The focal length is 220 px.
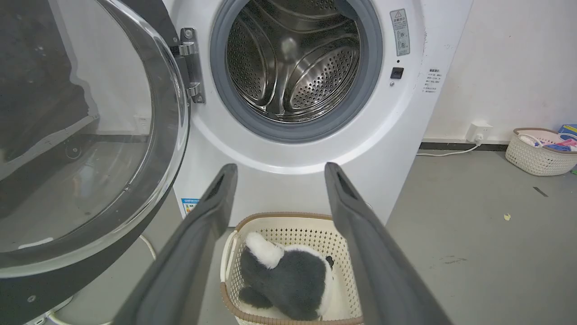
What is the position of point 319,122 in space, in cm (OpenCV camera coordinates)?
(7.6, -8.1, 51.6)

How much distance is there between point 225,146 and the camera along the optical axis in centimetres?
52.3

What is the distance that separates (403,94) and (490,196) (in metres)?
0.757

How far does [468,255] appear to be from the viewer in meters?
0.638

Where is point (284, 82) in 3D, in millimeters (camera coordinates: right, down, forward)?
(-10, -274, 811)

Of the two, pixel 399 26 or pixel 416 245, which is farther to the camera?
pixel 416 245

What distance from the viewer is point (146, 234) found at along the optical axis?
2.153ft

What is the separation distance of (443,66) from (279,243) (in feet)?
1.760

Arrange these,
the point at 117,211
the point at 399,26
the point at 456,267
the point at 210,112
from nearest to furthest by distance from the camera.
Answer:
the point at 117,211, the point at 399,26, the point at 210,112, the point at 456,267

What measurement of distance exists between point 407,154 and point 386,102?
0.142 m

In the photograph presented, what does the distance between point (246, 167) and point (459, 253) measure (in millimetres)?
681

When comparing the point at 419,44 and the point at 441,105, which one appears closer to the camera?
the point at 419,44

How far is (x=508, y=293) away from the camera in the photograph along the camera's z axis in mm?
539

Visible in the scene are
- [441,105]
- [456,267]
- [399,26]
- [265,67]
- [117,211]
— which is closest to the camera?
[117,211]

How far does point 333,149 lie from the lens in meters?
0.534

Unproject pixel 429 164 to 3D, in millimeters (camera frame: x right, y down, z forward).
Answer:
(685, 38, 1046)

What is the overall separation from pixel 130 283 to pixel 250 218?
34.7 cm

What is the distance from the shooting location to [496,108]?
40.93 inches

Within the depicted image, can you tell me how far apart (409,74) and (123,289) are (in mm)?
820

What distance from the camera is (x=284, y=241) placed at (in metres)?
0.573

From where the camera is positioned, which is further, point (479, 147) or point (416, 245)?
point (479, 147)

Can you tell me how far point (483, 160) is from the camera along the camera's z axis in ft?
3.548

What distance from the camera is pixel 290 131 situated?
52.3 centimetres
